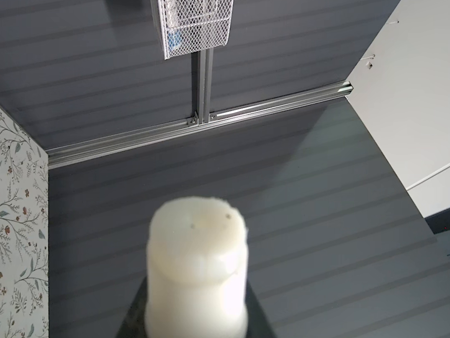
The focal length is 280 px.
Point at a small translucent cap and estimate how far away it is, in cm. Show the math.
Location: (197, 229)
Endpoints: (148, 240), (245, 240)
Apparent size = 245 − 148 = 97 px
Real size ≈ 2.2 cm
Distance from the camera = focal length × real size / apparent size = 280 × 2.2 / 97 = 6.4 cm
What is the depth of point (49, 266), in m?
0.69
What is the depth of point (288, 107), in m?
0.87
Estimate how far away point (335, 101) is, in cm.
89.5
